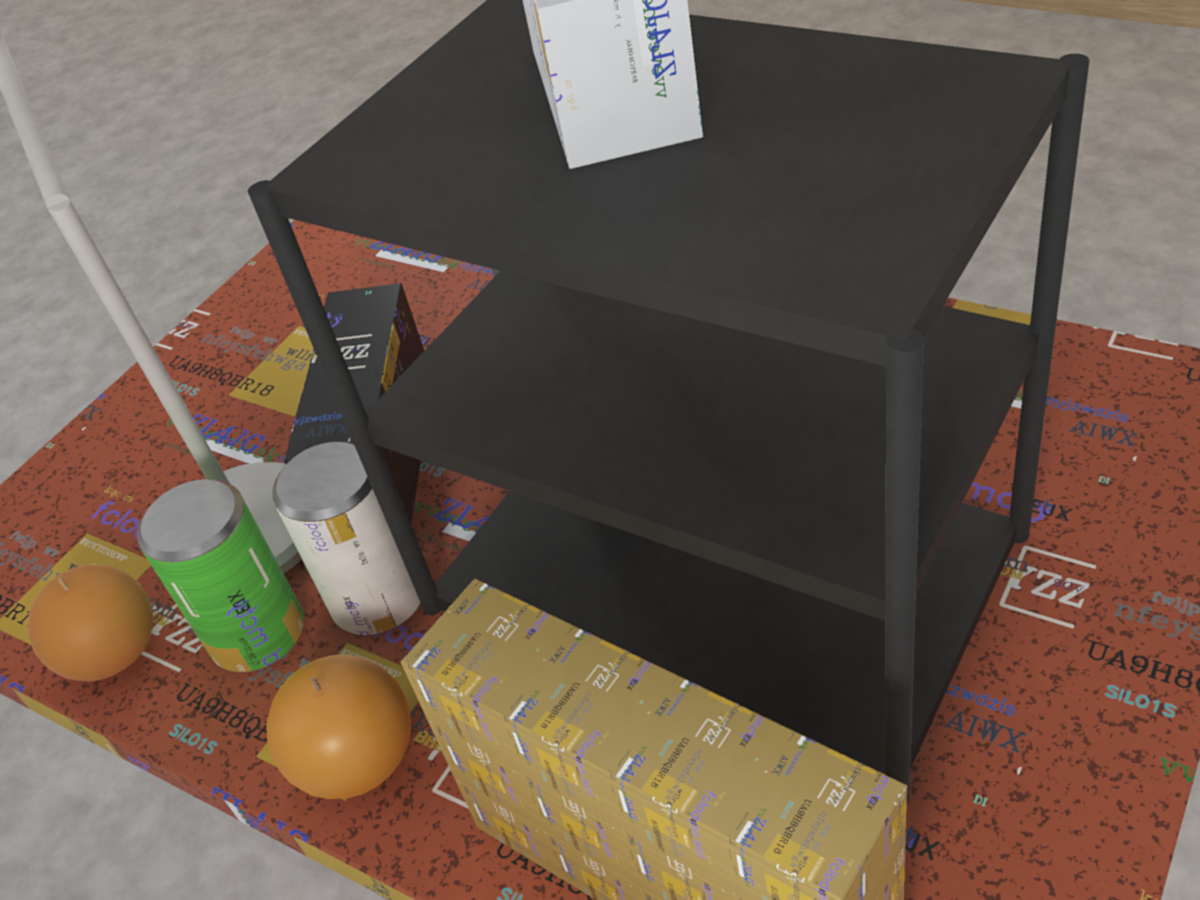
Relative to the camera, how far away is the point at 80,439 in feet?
3.33

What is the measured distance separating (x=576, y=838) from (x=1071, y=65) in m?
0.43

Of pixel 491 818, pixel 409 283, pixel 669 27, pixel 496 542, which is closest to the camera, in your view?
pixel 669 27

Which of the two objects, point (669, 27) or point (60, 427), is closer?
point (669, 27)

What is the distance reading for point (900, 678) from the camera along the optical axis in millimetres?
589

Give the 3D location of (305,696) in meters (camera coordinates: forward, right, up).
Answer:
(0.699, -0.166, -0.139)

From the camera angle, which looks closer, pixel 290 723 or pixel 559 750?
pixel 559 750

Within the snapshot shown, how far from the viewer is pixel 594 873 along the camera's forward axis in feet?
2.09

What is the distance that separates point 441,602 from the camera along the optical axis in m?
0.82

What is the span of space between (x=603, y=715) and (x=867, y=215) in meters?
0.24

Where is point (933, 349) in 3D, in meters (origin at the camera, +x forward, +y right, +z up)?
(0.675, 0.181, 0.055)

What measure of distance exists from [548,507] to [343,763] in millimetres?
239

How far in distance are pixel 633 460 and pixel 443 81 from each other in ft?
0.72

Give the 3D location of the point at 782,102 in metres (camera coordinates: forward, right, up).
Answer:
(0.578, 0.085, 0.161)

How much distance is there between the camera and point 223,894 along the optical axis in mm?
1664

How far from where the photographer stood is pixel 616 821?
0.57 metres

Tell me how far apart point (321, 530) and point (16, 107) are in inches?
11.26

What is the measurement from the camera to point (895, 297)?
0.47 metres

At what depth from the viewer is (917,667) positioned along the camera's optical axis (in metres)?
0.72

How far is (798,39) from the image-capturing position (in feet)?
2.03

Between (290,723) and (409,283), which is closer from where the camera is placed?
(290,723)

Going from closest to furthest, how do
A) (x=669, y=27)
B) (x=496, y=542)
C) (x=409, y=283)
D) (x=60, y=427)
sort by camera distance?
(x=669, y=27), (x=496, y=542), (x=409, y=283), (x=60, y=427)

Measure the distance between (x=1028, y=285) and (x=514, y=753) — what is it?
1.93 metres
